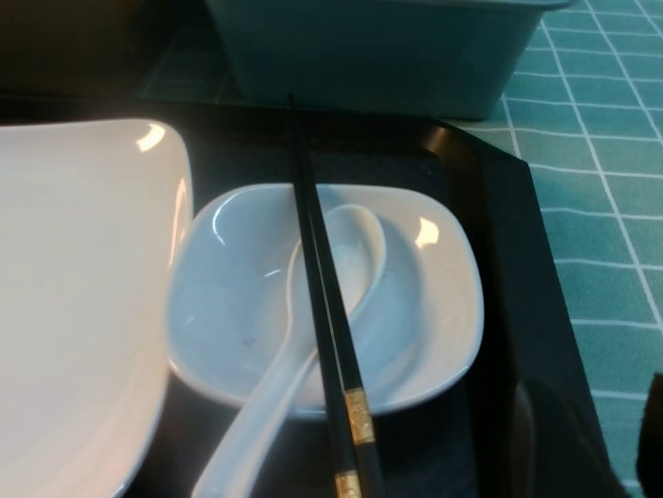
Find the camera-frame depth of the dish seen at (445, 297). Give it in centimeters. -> I'd estimate 24.2 cm.
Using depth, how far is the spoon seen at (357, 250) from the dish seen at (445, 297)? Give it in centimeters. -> Somewhere around 4.7 cm.
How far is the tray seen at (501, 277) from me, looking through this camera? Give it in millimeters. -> The camera is 259 mm from the tray seen at (501, 277).
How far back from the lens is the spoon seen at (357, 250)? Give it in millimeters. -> 270 mm or so.
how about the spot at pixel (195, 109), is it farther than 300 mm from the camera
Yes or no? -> yes
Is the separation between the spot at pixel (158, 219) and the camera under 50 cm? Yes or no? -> yes
